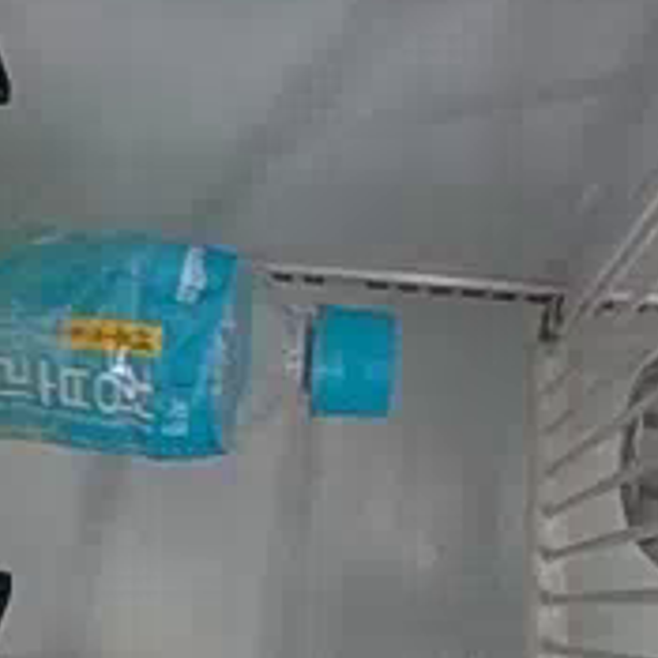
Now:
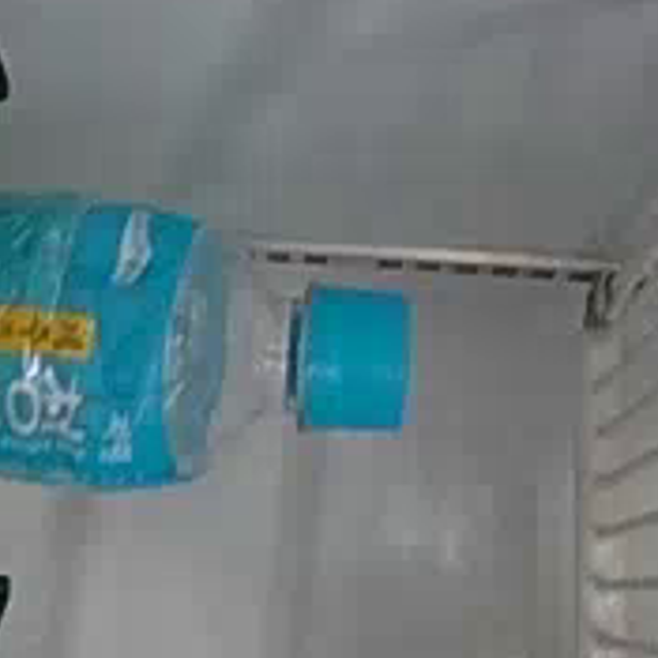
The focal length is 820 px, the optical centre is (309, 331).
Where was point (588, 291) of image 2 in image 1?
[542, 311]
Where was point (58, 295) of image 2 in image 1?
[136, 309]
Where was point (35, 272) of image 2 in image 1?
[119, 292]
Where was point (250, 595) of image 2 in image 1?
[252, 567]
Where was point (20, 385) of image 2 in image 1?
[106, 376]
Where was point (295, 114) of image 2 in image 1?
[307, 166]
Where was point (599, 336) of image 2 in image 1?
[550, 348]
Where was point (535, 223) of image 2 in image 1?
[499, 256]
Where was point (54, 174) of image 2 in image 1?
[101, 205]
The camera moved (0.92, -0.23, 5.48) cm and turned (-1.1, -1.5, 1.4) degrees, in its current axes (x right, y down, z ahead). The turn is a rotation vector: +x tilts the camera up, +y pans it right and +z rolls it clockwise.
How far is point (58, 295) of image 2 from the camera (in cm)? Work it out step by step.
Same point in image 1: (136, 309)
Lens distortion: small
Without the rotation = (136, 309) rotated by (1.1, 1.5, -1.4) degrees = (158, 297)
Disparity in x = 158 - 58 = 100 px
Pixels from centre = 158 - 309 = -151 px
Depth = (focal length * move right - pixels from centre * move ahead) / disparity = (820 * 0.92 - (-151) * 5.48) / 100 = (754.4 - (-827.48)) / 100 = 1581.88 / 100 = 15.8 cm
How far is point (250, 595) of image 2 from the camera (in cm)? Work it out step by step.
Same point in image 1: (252, 567)
Lens distortion: small
Without the rotation = (252, 567) rotated by (1.1, 1.5, -1.4) degrees = (279, 551)
Disparity in y = 551 - 595 = -44 px
Pixels from centre = 551 - 331 = 220 px
Depth = (focal length * move down - pixels from centre * move ahead) / disparity = (820 * (-0.23) - 220 * 5.48) / (-44) = (-188.6 - 1205.6) / (-44) = -1394.2 / (-44) = 31.7 cm
